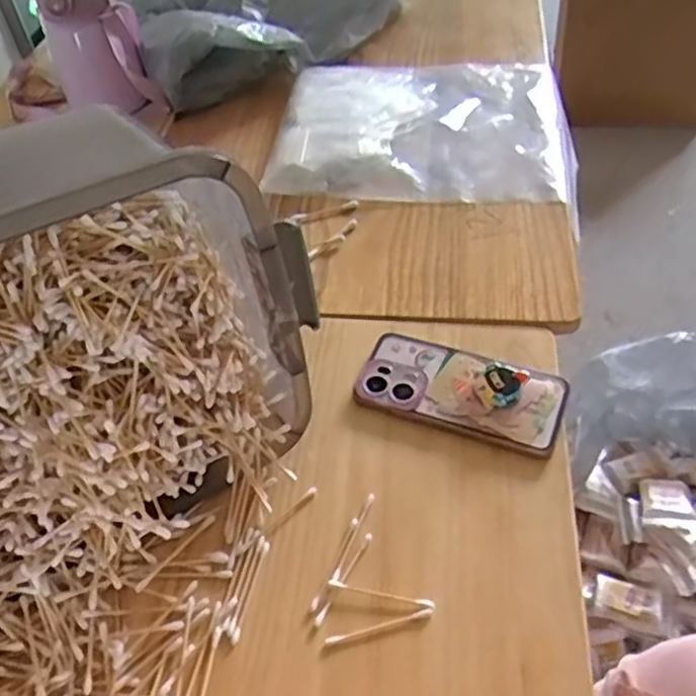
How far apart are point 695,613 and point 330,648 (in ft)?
1.913

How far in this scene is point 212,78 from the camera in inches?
36.13

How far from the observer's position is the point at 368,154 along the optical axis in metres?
0.792

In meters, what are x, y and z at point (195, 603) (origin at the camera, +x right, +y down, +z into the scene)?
(-0.102, 0.171, 0.464)

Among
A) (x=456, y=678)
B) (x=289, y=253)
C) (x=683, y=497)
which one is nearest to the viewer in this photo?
(x=456, y=678)

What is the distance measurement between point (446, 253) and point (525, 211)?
107mm

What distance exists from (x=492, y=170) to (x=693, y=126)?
1356 mm

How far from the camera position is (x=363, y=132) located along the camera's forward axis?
0.807 metres

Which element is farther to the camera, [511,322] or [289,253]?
[511,322]

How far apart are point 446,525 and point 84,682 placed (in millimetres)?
256

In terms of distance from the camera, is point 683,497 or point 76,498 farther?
point 683,497

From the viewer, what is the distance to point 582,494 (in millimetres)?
943

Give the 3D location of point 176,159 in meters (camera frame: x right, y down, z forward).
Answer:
(-0.096, -0.106, 0.390)

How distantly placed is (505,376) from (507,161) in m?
0.325

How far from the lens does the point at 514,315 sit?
62.7cm

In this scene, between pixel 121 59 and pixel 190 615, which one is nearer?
pixel 190 615

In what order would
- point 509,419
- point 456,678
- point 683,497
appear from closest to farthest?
1. point 456,678
2. point 509,419
3. point 683,497

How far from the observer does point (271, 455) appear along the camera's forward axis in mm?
518

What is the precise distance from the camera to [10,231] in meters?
0.404

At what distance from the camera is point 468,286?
0.656 m

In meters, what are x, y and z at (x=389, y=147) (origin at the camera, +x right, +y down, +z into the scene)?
(0.049, -0.235, 0.813)

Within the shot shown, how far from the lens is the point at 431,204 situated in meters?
0.747

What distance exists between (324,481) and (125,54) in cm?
64.8
